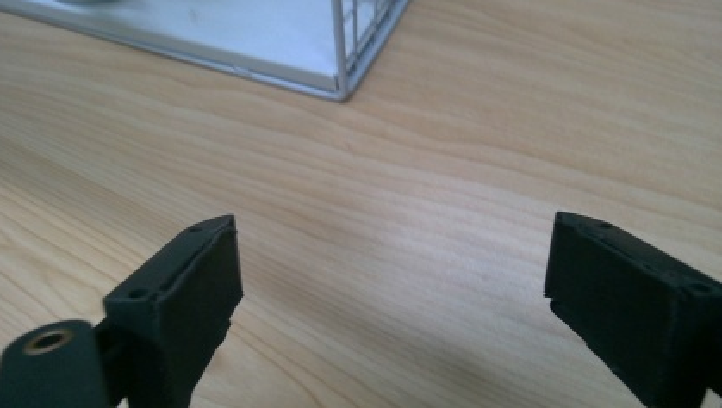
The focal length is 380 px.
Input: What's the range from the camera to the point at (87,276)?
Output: Looks like 144 millimetres.
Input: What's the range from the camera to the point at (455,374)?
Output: Looks like 123 millimetres.
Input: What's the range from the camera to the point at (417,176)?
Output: Looks like 166 millimetres.
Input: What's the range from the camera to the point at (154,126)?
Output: Looks like 186 millimetres.
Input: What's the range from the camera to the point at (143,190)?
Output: Looks like 165 millimetres.
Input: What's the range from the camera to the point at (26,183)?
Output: Looks like 169 millimetres.
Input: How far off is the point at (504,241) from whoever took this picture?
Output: 148 millimetres.
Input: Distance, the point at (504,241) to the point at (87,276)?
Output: Close to 164 millimetres.
